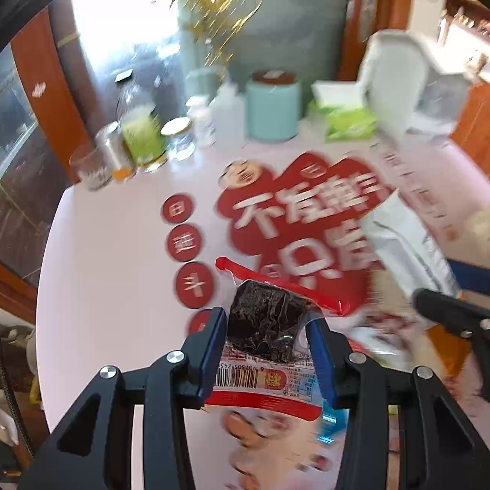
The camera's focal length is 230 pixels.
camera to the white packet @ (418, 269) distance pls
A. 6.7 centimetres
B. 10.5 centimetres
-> B
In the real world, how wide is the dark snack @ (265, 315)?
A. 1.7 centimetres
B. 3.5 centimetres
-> B
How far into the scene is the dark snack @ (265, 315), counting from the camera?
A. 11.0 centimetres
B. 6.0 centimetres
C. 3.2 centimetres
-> A
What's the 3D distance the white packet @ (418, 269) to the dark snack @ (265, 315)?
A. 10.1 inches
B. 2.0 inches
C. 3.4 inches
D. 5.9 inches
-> C
